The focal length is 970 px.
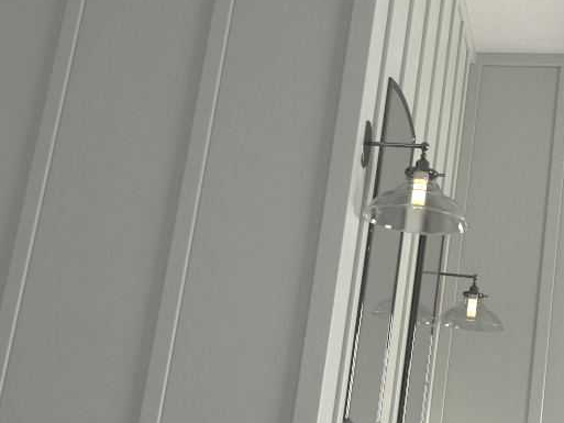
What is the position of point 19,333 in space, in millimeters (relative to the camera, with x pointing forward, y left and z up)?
(2222, 611, -284)

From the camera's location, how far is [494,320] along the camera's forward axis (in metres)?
3.37

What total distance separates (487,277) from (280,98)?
5.90 ft

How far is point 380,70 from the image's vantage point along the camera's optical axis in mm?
2337

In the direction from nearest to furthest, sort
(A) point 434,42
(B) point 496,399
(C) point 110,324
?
(C) point 110,324, (A) point 434,42, (B) point 496,399

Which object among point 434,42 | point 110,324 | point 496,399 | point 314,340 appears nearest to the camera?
point 314,340

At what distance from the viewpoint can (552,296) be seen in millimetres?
3657

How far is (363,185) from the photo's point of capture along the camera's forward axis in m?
2.26

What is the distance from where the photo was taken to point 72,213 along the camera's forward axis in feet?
7.46

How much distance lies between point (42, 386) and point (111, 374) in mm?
172

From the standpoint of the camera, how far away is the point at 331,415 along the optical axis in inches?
83.8

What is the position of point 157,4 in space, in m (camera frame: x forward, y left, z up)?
(2.37, 0.30, 0.51)

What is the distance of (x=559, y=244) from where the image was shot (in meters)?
3.71

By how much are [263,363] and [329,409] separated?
0.18 meters

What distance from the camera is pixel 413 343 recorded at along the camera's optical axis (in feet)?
9.88

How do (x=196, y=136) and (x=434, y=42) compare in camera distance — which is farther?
(x=434, y=42)

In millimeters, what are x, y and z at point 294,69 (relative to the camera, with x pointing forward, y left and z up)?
(2221, -27, 323)

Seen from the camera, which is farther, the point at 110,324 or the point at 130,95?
the point at 130,95

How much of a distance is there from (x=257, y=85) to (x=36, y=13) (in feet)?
2.14

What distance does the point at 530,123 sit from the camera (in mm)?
3870

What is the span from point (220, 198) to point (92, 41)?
1.82 ft

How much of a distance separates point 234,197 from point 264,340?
331 millimetres

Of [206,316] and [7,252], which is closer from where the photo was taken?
[206,316]
